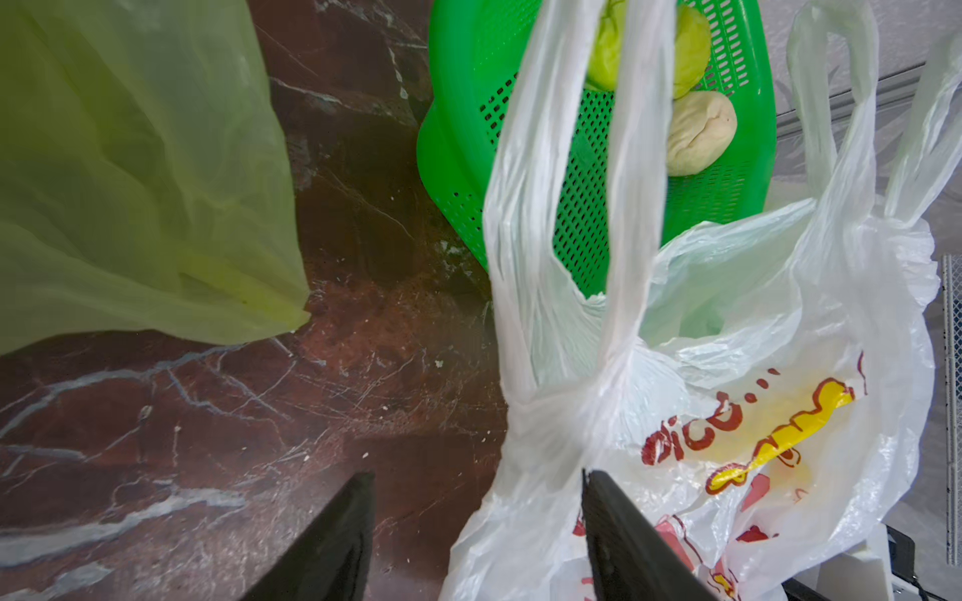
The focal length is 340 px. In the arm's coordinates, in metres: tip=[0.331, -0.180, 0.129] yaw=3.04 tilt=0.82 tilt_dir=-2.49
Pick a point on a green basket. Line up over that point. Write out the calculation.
Green basket: at (459, 146)
Going straight down, the gripper lands at: (349, 405)
Error right in the image ≈ 0.007 m
Error up in the image ≈ 0.102 m
Image right, in the arm's axes = (cos(yaw), sin(yaw)) = (cos(3.04), sin(3.04)) = (-0.995, 0.101)
Image up, in the arm's axes = (-sin(yaw), cos(yaw)) = (-0.101, -0.995)
Move = error right × image right + error up × image up = 0.007 × (-0.995, 0.101) + 0.102 × (-0.101, -0.995) = (-0.017, -0.101) m
Target = tip + move = (0.331, -0.180) + (-0.017, -0.101) = (0.314, -0.281) m
Length of the move = √((-0.017)² + (-0.101)²) = 0.102 m
Lined up to begin with (within 0.02 m)? 0.102 ≥ 0.02, so no
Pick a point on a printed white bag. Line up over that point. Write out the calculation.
Printed white bag: at (749, 416)
Going straight down, the gripper lands at: (349, 405)
Error right in the image ≈ 0.145 m
Error up in the image ≈ 0.001 m
Image right, in the arm's axes = (cos(yaw), sin(yaw)) = (cos(3.04), sin(3.04)) = (-0.995, 0.101)
Image up, in the arm's axes = (-sin(yaw), cos(yaw)) = (-0.101, -0.995)
Move = error right × image right + error up × image up = 0.145 × (-0.995, 0.101) + 0.001 × (-0.101, -0.995) = (-0.144, 0.014) m
Target = tip + move = (0.331, -0.180) + (-0.144, 0.014) = (0.187, -0.166) m
Length of the move = √((-0.144)² + 0.014²) = 0.145 m
Lined up to begin with (within 0.02 m)? 0.145 ≥ 0.02, so no
